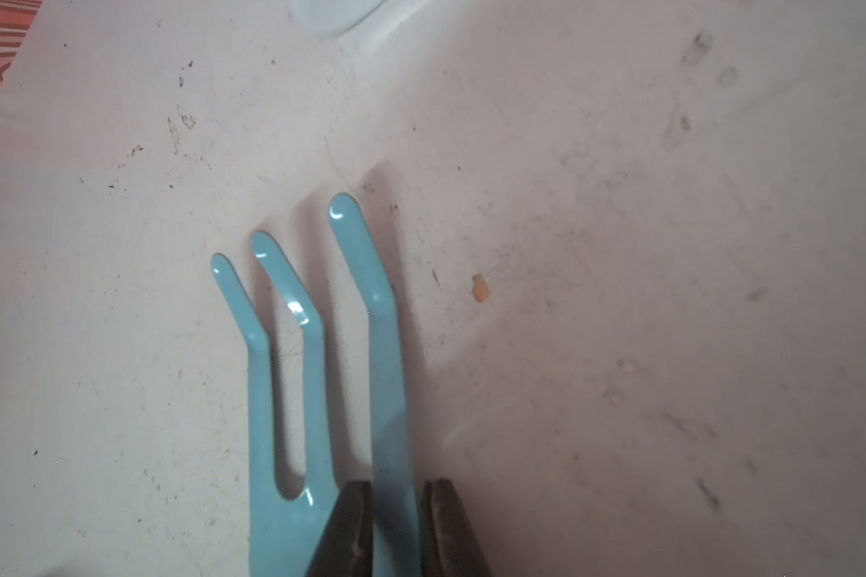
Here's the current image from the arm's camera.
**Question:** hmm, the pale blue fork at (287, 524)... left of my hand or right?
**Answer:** left

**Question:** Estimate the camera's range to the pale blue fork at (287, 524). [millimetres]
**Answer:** 118

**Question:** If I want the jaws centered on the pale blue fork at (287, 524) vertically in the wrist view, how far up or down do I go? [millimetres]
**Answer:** down 25

